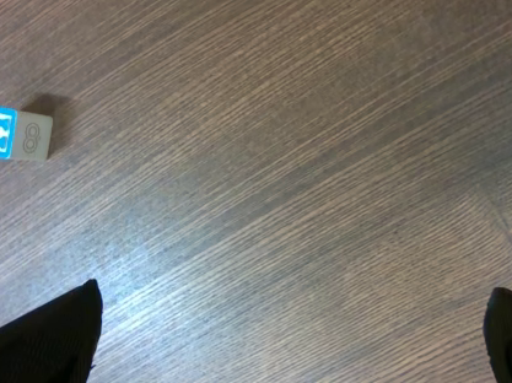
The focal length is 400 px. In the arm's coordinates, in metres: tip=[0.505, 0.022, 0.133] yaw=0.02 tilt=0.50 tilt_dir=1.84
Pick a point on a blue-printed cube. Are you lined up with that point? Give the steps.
Blue-printed cube: at (11, 133)
Going straight down, the gripper lands at: (327, 233)
Error right in the image ≈ -0.190 m
Error up in the image ≈ 0.060 m
Image right, in the arm's axes = (cos(yaw), sin(yaw)) = (cos(0.02), sin(0.02)) = (1.000, 0.020)
Image up, in the arm's axes = (-sin(yaw), cos(yaw)) = (-0.020, 1.000)
Move = error right × image right + error up × image up = -0.190 × (1.000, 0.020) + 0.060 × (-0.020, 1.000) = (-0.191, 0.056) m
Goal = tip + move = (0.505, 0.022) + (-0.191, 0.056) = (0.314, 0.078) m
Length of the move = √((-0.191)² + 0.056²) = 0.199 m
Lined up (within 0.02 m)? 0.199 ≥ 0.02, so no
